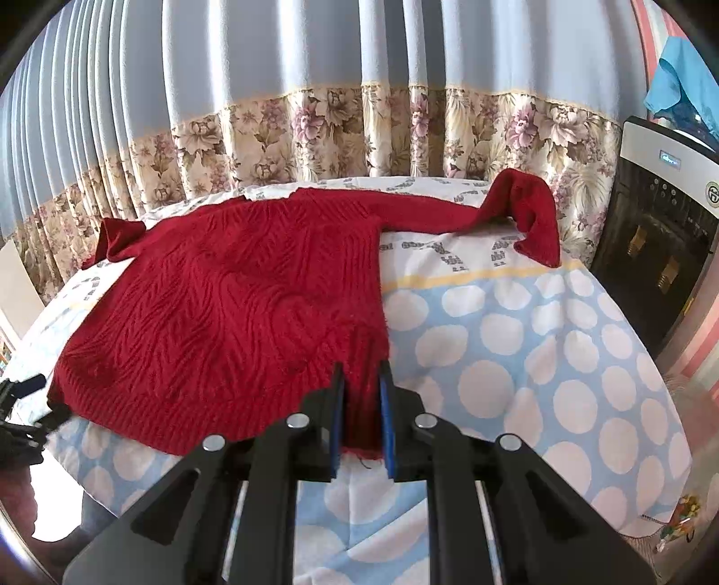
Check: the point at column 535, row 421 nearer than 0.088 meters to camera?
No.
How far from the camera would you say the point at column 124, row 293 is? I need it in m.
0.279 meters, roughly.
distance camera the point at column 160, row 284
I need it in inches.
It's 11.3 inches away.
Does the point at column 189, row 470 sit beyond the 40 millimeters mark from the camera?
Yes.
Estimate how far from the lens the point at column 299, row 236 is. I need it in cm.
Somewhere near 35.1 centimeters.
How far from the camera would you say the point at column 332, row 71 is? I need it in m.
Estimated at 0.569 meters.
